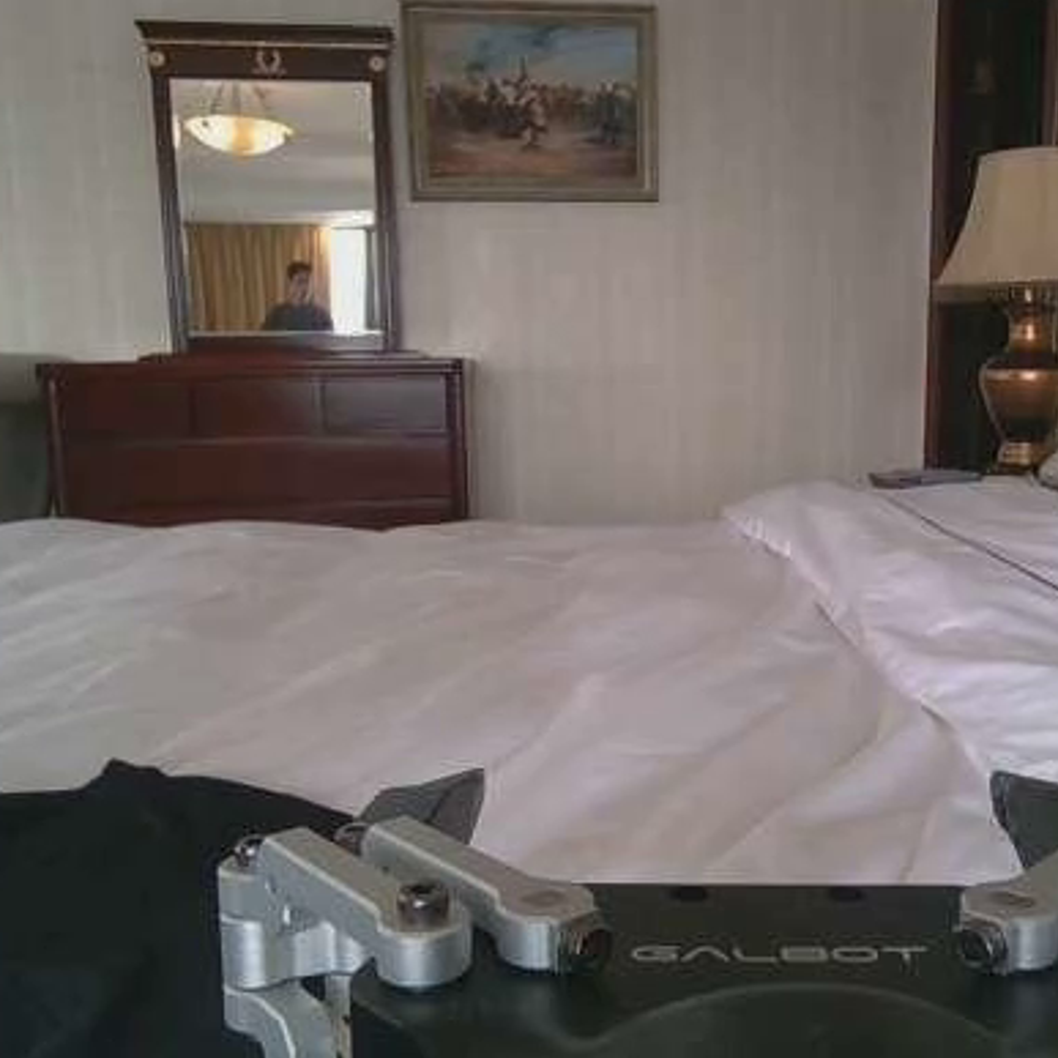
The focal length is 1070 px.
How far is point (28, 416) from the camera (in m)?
3.011
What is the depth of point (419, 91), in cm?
338.6
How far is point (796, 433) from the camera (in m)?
3.746
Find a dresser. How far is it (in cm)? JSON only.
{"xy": [250, 436], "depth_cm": 305.0}
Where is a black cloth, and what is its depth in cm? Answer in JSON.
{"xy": [56, 914], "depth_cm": 49.3}
